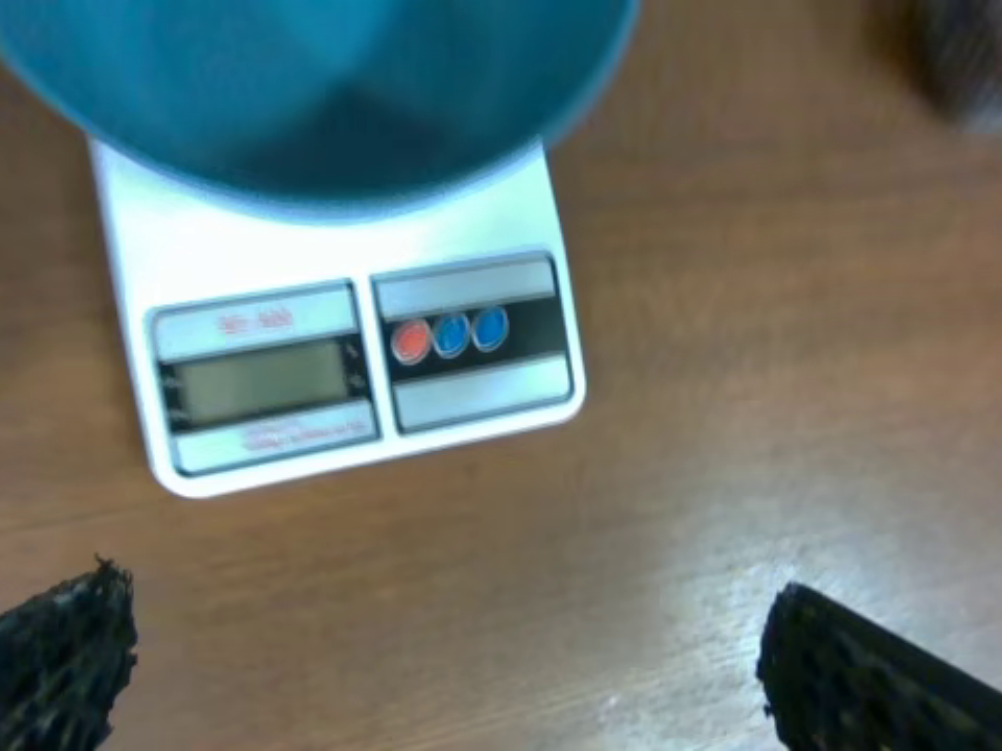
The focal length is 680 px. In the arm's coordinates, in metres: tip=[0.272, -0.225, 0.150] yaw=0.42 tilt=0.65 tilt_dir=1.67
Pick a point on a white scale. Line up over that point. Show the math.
White scale: at (345, 343)
Spot straight below the gripper: (358, 533)
Gap right in the image ~ -0.008 m
Gap up in the image ~ 0.066 m
Image right, in the arm's axes = (cos(yaw), sin(yaw)) = (cos(0.42), sin(0.42)) = (0.913, 0.408)
Image up, in the arm's axes = (-sin(yaw), cos(yaw)) = (-0.408, 0.913)
Move = gap right * image right + gap up * image up = -0.008 * (0.913, 0.408) + 0.066 * (-0.408, 0.913) = (-0.034, 0.057) m
Goal = tip + move = (0.272, -0.225) + (-0.034, 0.057) = (0.238, -0.168) m
Length of the move = sqrt((-0.034)**2 + 0.057**2) = 0.066 m
Lined up to begin with (within 0.02 m)? 0.066 >= 0.02, so no
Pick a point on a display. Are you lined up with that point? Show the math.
Display: at (243, 384)
Spot straight below the gripper: (358, 533)
Gap right in the image ~ -0.041 m
Gap up in the image ~ 0.050 m
Image right, in the arm's axes = (cos(yaw), sin(yaw)) = (cos(0.42), sin(0.42)) = (0.913, 0.408)
Image up, in the arm's axes = (-sin(yaw), cos(yaw)) = (-0.408, 0.913)
Move = gap right * image right + gap up * image up = -0.041 * (0.913, 0.408) + 0.050 * (-0.408, 0.913) = (-0.058, 0.029) m
Goal = tip + move = (0.272, -0.225) + (-0.058, 0.029) = (0.214, -0.196) m
Length of the move = sqrt((-0.058)**2 + 0.029**2) = 0.065 m
Lined up (within 0.02 m)? 0.065 >= 0.02, so no
